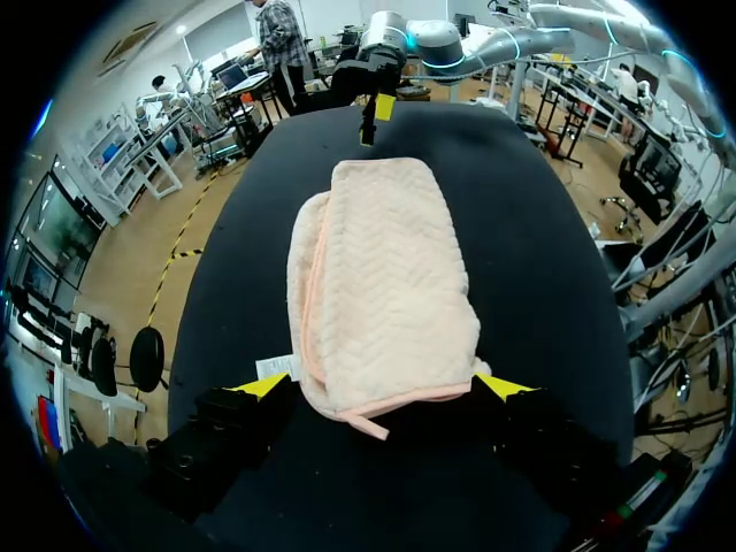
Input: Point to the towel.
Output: [386, 277]
